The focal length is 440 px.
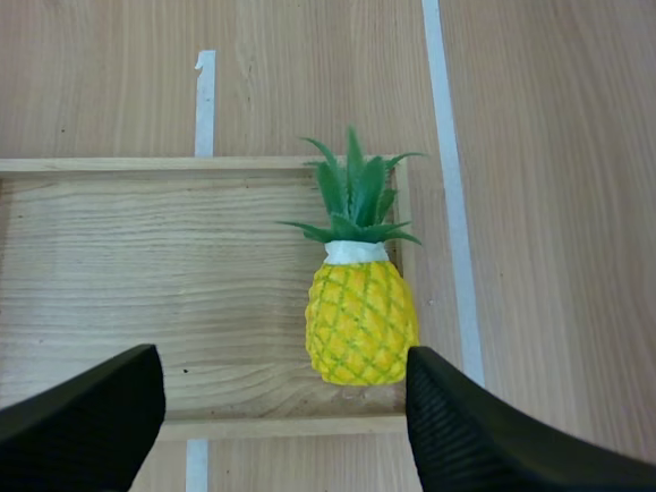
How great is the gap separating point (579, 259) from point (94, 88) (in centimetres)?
34.4

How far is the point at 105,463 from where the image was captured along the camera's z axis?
90mm

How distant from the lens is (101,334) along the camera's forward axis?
0.837ft

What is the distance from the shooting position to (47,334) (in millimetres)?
254

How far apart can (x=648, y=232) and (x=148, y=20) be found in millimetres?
374

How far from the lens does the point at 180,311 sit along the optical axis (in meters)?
0.259

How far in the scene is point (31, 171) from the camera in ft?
0.861

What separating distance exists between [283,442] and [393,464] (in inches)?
2.54

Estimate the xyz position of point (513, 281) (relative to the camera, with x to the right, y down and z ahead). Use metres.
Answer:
(0.118, 0.023, 0.276)

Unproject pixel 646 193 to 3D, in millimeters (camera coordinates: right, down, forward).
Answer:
(216, -36, 292)

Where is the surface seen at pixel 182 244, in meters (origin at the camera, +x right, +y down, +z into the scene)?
(-0.088, -0.001, 0.268)

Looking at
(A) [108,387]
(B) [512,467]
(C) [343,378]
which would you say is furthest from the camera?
(C) [343,378]

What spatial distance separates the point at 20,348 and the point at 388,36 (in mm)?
310

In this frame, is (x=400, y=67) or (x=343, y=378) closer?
(x=343, y=378)

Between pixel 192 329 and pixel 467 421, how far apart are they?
210mm

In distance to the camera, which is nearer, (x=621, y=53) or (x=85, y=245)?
(x=85, y=245)

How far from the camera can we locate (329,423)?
233mm

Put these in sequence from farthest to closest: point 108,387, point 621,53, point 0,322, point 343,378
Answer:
point 621,53 > point 0,322 > point 343,378 > point 108,387

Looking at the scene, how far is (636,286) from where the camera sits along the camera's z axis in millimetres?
277

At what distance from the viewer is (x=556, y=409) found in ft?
0.851

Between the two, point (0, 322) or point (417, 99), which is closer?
point (0, 322)

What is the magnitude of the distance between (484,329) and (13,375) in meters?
0.277

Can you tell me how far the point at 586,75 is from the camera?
1.020ft
